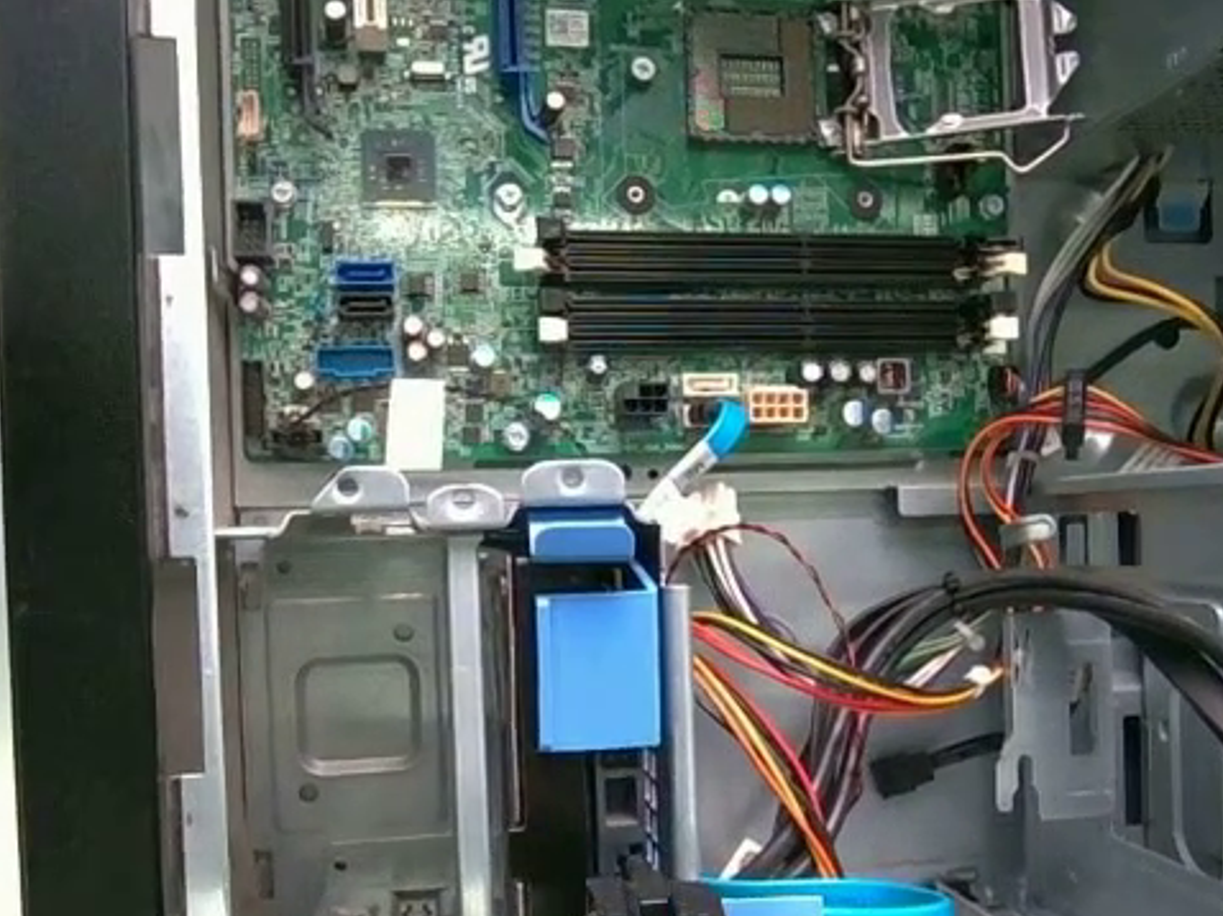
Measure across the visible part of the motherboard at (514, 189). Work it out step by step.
True size: about 24.3 cm
Edge pixels: (231, 189), (1004, 189)
Apparent size = 1004 - 231 = 773 px
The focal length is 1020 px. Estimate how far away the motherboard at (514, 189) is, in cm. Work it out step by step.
Depth = focal length * true size / apparent size = 1020 * 24.3 / 773 = 32.1 cm
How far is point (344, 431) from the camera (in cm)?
29.7
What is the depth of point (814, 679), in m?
0.27
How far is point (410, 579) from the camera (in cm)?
31.6
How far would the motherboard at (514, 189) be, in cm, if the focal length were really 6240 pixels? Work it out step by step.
Depth = focal length * true size / apparent size = 6240 * 24.3 / 773 = 196.2 cm
